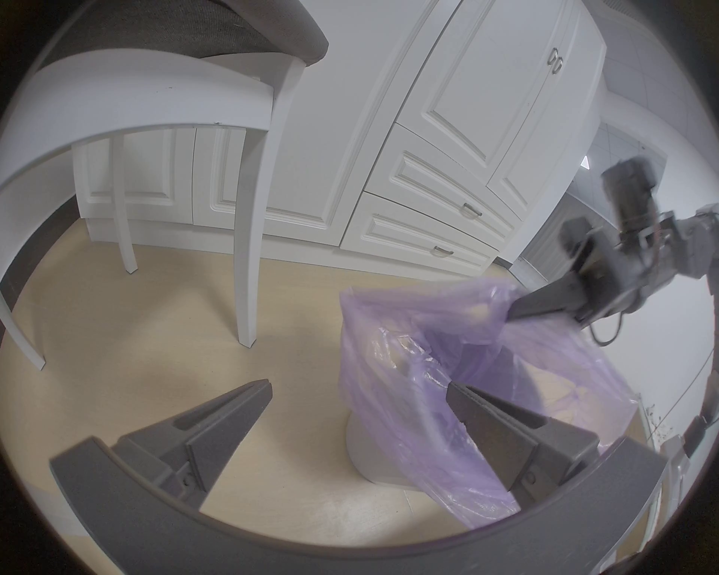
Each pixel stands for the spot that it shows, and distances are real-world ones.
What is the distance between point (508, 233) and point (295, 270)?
926 mm

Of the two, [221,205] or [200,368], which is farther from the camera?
[221,205]

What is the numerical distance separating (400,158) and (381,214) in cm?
16.0

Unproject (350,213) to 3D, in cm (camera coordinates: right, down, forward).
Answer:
(-2.5, -20.2, 50.1)

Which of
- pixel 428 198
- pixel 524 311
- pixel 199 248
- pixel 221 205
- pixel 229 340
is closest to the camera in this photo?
pixel 524 311

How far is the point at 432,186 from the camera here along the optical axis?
1.642 feet

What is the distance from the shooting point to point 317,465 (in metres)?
0.231

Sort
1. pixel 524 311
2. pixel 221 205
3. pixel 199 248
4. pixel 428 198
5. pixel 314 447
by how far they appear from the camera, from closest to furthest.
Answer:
1. pixel 524 311
2. pixel 314 447
3. pixel 221 205
4. pixel 199 248
5. pixel 428 198

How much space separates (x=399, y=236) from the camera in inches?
23.69

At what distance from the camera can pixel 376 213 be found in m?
0.520

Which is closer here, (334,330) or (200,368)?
(200,368)

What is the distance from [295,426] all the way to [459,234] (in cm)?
76.1

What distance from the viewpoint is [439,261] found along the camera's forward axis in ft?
2.469

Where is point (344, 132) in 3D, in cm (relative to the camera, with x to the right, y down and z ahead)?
(-3.3, -33.8, 34.9)

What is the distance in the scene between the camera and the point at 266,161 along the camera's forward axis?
5.90 inches

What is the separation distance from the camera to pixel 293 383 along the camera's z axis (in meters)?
0.321

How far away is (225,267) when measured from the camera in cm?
44.5

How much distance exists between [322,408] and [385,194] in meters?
0.514

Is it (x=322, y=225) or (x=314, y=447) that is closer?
(x=314, y=447)

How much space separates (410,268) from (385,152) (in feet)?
1.447

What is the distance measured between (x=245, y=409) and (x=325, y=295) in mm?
460

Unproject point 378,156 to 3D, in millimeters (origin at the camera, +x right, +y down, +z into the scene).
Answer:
(45, -316, 409)

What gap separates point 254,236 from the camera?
0.199 m
